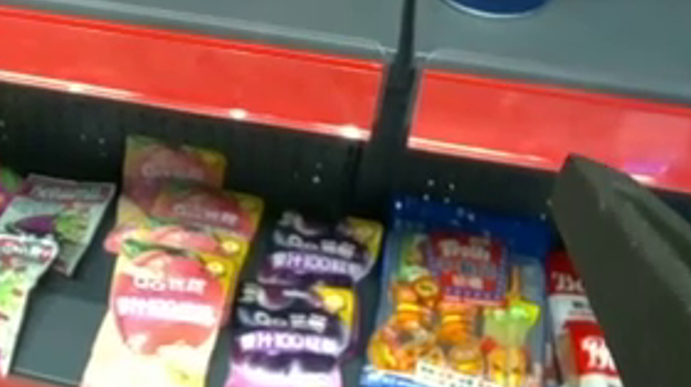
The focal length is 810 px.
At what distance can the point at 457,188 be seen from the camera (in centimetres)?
87.6

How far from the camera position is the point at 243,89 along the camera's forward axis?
16.49 inches

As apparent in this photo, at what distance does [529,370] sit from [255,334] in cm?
24.4

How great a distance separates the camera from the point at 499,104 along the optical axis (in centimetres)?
42.2

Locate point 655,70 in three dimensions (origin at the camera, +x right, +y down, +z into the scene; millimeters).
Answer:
(149, -60, 438)

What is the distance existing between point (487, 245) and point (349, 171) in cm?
15.6

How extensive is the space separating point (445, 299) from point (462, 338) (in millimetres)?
43

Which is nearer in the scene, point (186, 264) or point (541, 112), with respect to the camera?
point (541, 112)

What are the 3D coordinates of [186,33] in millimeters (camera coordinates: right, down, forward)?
(-82, -83, 415)

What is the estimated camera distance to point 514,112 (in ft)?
1.39

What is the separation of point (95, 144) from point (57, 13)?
1.588 ft

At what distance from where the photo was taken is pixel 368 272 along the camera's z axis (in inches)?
32.39

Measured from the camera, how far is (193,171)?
2.857 ft

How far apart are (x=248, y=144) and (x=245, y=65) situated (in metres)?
0.45

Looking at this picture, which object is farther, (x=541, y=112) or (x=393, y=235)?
(x=393, y=235)

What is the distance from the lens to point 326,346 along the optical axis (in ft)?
2.48

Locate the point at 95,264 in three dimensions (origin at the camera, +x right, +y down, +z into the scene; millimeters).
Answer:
(-252, 73, 792)

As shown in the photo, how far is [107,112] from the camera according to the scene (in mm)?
857

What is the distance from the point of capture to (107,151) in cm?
88.1

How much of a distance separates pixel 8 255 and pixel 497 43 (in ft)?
1.73

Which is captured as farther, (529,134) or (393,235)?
(393,235)
